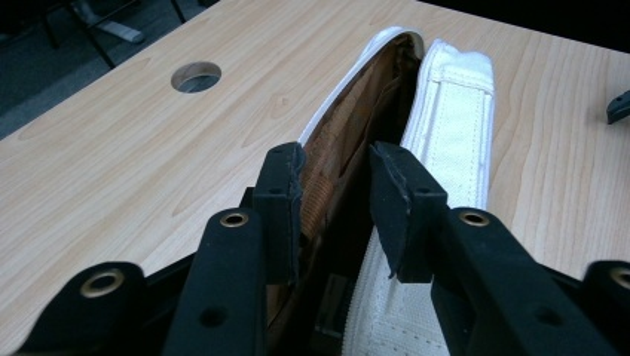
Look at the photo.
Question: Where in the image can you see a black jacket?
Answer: Black jacket not visible

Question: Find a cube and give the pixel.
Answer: Not in view

Question: Locate the pouch with one point.
Answer: (452, 111)

